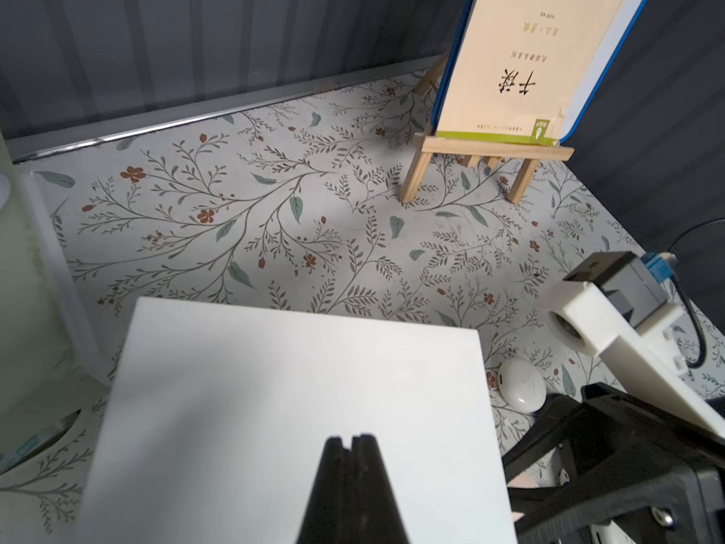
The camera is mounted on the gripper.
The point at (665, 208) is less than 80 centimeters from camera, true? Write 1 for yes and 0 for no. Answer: 1
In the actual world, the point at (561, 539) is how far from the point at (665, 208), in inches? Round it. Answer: A string stretched from the point at (561, 539) to the point at (665, 208) would measure 24 inches.
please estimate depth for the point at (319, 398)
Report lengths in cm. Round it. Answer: The point at (319, 398) lies at roughly 14 centimeters from the camera.
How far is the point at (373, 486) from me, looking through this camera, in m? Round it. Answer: The range from the camera to the point at (373, 486) is 0.07 meters.
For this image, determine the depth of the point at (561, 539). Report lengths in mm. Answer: From the viewpoint of this photo, the point at (561, 539) is 168 millimeters away.
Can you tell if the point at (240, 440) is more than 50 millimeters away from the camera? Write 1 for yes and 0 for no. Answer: 1
